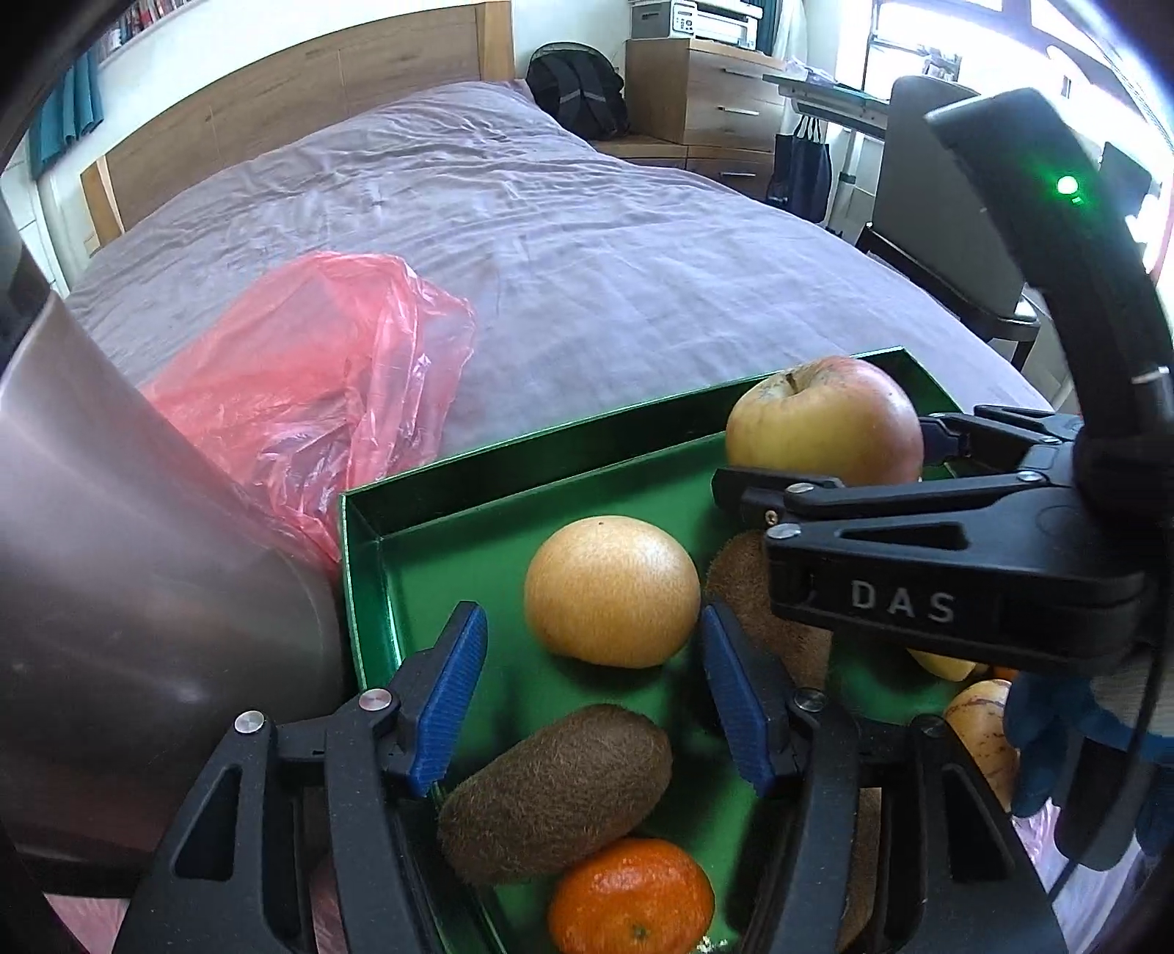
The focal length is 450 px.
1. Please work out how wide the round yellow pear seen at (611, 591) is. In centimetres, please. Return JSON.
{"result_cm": 4.8}
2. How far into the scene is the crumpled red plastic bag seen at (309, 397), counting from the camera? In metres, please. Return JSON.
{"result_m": 0.200}
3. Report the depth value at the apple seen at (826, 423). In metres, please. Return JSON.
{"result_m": 0.123}
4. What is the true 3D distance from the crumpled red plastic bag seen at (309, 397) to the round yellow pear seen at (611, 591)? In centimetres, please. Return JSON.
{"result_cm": 19.2}
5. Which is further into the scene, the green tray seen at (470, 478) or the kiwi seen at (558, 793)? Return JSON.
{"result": "green tray"}
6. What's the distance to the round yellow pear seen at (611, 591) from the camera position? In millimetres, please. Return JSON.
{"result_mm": 110}
